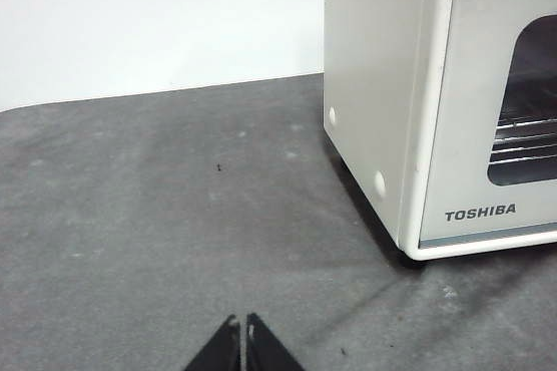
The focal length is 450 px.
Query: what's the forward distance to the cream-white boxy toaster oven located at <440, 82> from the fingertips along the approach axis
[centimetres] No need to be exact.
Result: 11
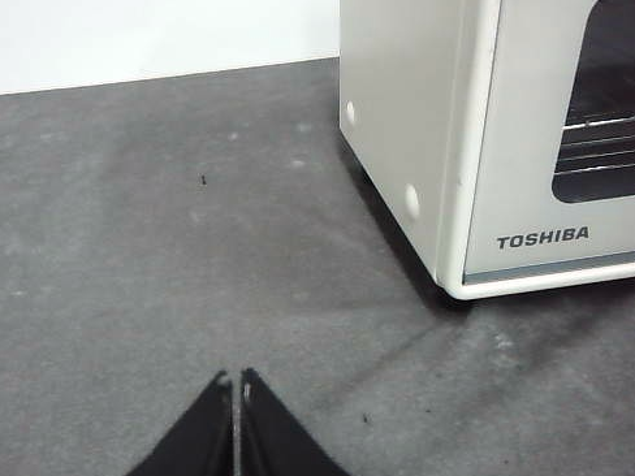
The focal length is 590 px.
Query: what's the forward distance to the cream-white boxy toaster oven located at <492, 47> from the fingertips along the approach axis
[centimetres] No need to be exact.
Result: 11
